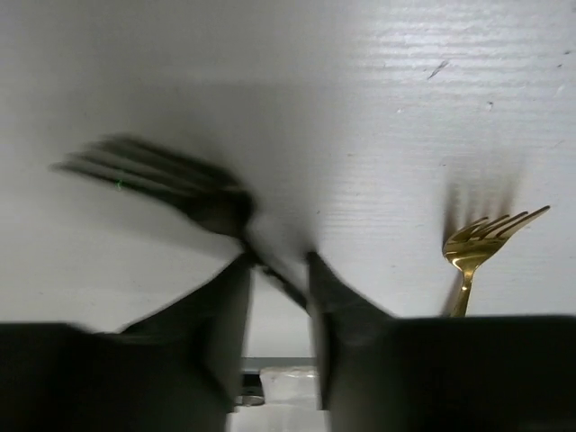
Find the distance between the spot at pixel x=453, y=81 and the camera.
The spot at pixel x=453, y=81 has a depth from the camera of 8.5 centimeters.
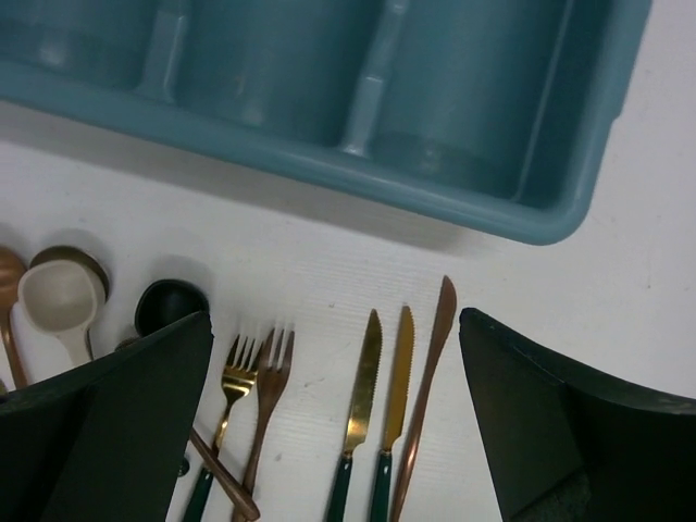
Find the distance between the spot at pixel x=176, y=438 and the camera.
The spot at pixel x=176, y=438 has a depth from the camera of 11.8 centimeters.
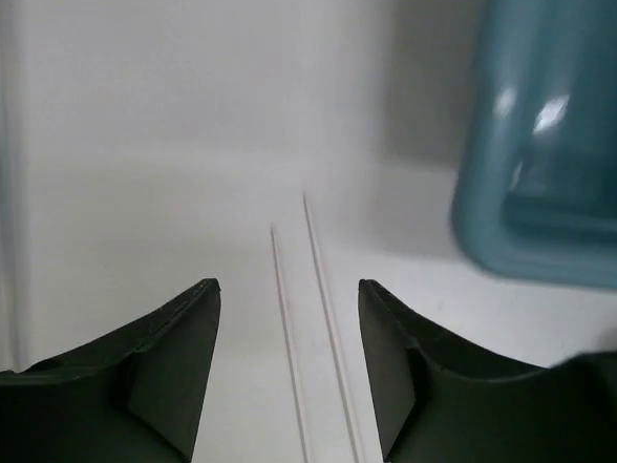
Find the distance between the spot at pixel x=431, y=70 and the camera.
The spot at pixel x=431, y=70 has a depth from the camera of 24.9 centimeters.
